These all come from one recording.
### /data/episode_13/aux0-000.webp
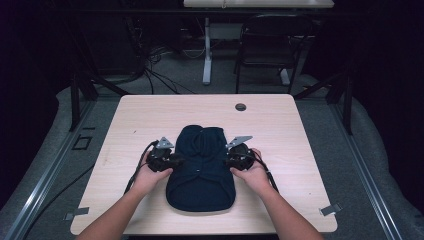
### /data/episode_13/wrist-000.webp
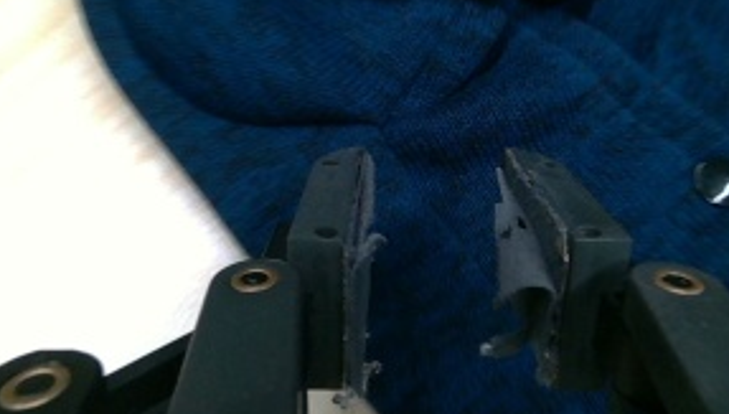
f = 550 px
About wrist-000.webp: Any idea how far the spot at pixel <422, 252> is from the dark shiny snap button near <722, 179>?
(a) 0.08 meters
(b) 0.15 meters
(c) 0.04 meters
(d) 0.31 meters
(a) 0.08 meters
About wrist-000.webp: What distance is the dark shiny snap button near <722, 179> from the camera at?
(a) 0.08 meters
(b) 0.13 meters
(b) 0.13 meters
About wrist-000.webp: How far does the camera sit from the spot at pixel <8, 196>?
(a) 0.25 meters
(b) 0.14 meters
(b) 0.14 meters
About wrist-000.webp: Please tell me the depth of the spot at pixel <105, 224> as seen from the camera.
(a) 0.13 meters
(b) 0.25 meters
(a) 0.13 meters
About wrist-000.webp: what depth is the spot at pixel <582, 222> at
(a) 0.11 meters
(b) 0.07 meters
(b) 0.07 meters
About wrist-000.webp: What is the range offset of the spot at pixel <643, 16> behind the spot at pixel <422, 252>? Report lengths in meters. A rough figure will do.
0.03 meters
